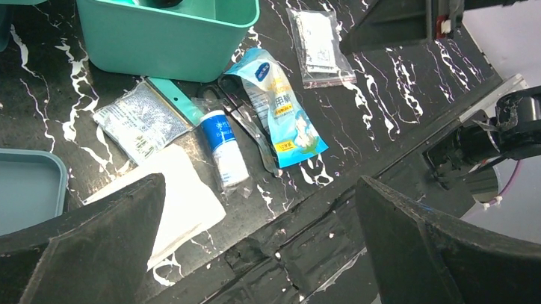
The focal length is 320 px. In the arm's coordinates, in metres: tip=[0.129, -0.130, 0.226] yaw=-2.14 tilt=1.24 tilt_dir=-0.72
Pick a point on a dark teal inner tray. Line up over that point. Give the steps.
Dark teal inner tray: at (9, 181)
Going straight down, the gripper lands at: (180, 221)
Offset right in the image ≈ -0.153 m
Offset up in the image ≈ 0.029 m
Image right, in the arm's axes = (cos(yaw), sin(yaw)) = (cos(-2.14), sin(-2.14)) = (-0.539, -0.842)
Image up, in the arm's axes = (-sin(yaw), cos(yaw)) = (0.842, -0.539)
Move = offset right · image right + offset up · image up = -0.153 · (-0.539, -0.842) + 0.029 · (0.842, -0.539) = (0.107, 0.113) m
New position = tip + move = (0.129, -0.130) + (0.107, 0.113) = (0.236, -0.017) m
Length of the move = √(0.107² + 0.113²) = 0.156 m
Already lined up (within 0.02 m)? 0.156 ≥ 0.02, so no
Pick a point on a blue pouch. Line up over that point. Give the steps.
Blue pouch: at (299, 144)
Going straight down, the gripper lands at: (180, 221)
Offset right in the image ≈ 0.134 m
Offset up in the image ≈ 0.097 m
Image right, in the arm's axes = (cos(yaw), sin(yaw)) = (cos(-2.14), sin(-2.14)) = (-0.539, -0.842)
Image up, in the arm's axes = (-sin(yaw), cos(yaw)) = (0.842, -0.539)
Move = offset right · image right + offset up · image up = 0.134 · (-0.539, -0.842) + 0.097 · (0.842, -0.539) = (0.009, -0.165) m
New position = tip + move = (0.129, -0.130) + (0.009, -0.165) = (0.138, -0.295) m
Length of the move = √(0.009² + (-0.165)²) = 0.165 m
Already lined up (within 0.02 m)? 0.165 ≥ 0.02, so no
